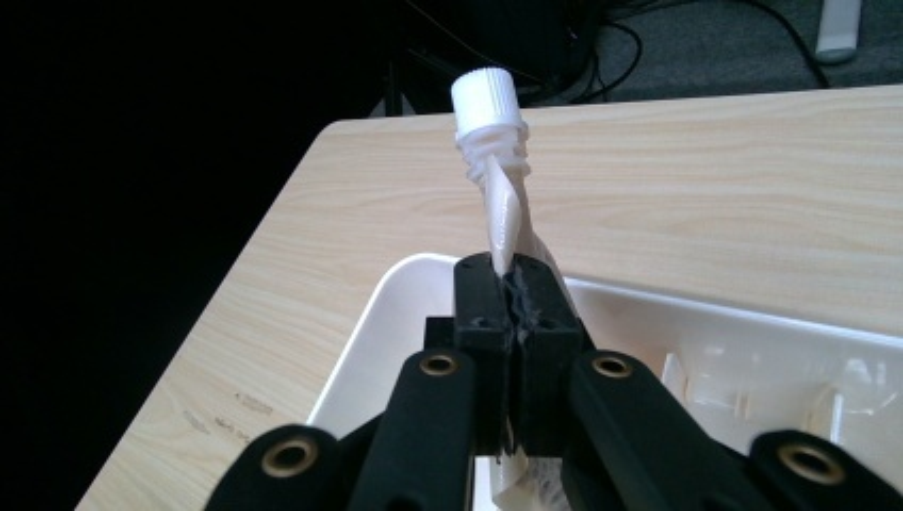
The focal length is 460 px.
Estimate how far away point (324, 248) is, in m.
0.429
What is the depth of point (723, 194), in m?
0.281
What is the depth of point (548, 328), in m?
0.077
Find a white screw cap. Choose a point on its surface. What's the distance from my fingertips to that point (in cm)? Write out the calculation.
Where the fingertips would meet: at (487, 282), depth ≈ 11.2 cm
White screw cap: at (484, 94), depth ≈ 9.9 cm
Forward = object depth − fingertip depth = 9.9 − 11.2 = -1.3 cm
Right of the fingertips ≈ -0.2 cm
Down from the fingertips ≈ -4.1 cm
Total distance = √(forward² + right² + down²) = √((-1.3)² + (-0.2)² + (-4.1)²) = 4.3 cm
